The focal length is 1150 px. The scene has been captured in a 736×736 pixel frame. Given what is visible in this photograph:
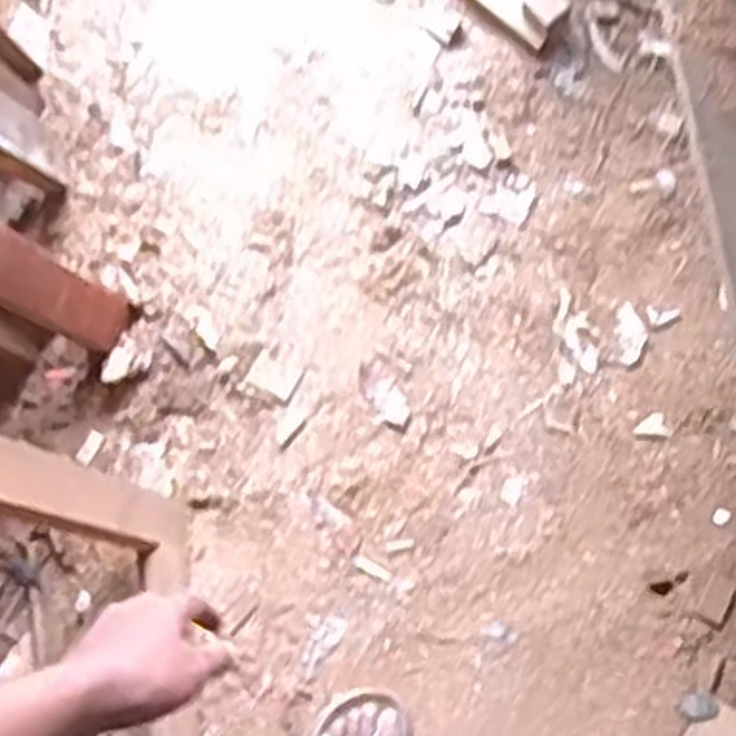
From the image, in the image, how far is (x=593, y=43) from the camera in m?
1.592

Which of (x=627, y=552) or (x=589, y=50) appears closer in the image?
(x=627, y=552)

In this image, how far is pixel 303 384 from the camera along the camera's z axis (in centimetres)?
151.5

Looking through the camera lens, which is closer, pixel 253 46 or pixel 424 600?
pixel 424 600

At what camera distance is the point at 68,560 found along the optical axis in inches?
57.77

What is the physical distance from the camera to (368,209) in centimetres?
157.6

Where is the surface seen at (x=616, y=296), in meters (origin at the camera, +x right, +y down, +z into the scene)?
(0.328, -0.093, 1.505)

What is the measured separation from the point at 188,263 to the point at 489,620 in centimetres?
61.3

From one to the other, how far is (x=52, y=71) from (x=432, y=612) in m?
0.896

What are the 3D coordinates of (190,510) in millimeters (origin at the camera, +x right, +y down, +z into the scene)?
(-224, 184, 1477)

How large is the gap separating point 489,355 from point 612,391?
0.551ft

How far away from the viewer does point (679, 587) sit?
1.396 m

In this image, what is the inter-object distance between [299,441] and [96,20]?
0.661 meters

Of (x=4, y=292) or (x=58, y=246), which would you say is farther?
(x=58, y=246)

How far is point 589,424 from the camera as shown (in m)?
1.468

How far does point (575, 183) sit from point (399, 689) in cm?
70.8

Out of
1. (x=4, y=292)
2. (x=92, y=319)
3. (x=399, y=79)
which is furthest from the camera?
(x=399, y=79)

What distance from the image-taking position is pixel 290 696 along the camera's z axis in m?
1.412

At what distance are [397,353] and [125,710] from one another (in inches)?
36.81

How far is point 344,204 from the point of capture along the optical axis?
62.12 inches

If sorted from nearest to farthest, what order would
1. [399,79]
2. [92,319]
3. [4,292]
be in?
[4,292]
[92,319]
[399,79]

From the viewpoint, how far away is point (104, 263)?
1552 mm

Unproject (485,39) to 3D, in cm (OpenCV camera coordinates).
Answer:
(16.5, -44.9, 161.9)
